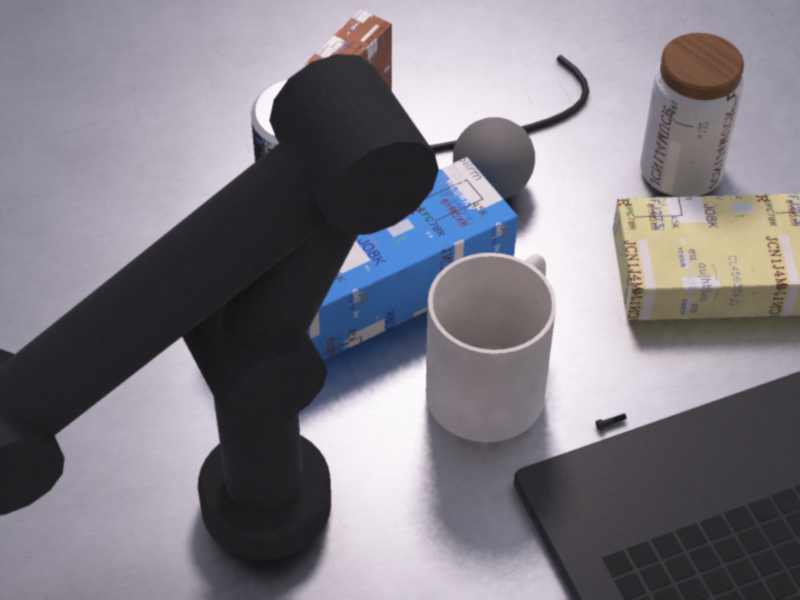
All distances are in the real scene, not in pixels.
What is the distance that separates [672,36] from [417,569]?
583 mm

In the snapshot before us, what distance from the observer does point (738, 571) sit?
1.168 m

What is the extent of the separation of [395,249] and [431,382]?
0.108 metres

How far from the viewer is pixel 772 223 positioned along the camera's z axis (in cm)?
133.0

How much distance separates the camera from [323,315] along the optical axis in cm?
125.0

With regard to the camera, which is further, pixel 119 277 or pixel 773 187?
pixel 773 187

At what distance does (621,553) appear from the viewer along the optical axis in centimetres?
117.6

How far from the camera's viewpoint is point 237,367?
1.021 meters

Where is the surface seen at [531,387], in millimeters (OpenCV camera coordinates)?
(93, 62, 1213)

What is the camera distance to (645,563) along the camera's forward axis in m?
1.171

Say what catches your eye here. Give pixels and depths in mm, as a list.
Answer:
- mug (490,320): 1274 mm
- ball (498,153): 1344 mm

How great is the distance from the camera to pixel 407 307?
1.304 metres

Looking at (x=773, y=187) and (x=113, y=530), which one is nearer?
(x=113, y=530)

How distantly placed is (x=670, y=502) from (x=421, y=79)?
466 millimetres

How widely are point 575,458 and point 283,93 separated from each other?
39.5 cm

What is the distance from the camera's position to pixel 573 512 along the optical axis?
47.14 inches

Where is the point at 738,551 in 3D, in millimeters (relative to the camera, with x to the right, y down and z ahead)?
(232, 173, 1178)

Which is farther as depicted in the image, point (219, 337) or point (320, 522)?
point (320, 522)
